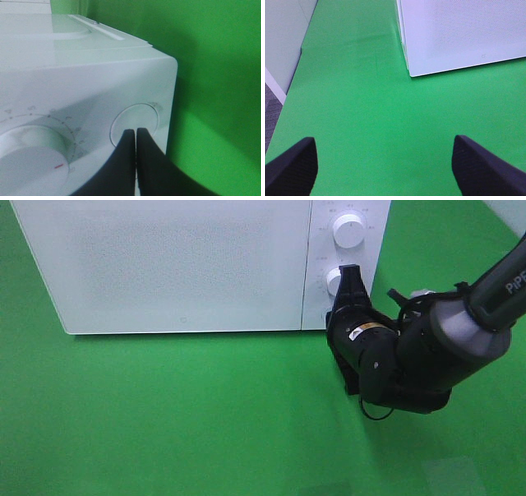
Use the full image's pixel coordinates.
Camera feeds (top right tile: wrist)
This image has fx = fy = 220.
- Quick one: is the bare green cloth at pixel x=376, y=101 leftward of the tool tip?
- yep
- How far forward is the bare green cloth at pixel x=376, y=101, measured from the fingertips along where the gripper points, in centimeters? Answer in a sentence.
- Along the tool axis, the bare green cloth at pixel x=376, y=101 sits beyond the tool tip by 39.8 centimeters.
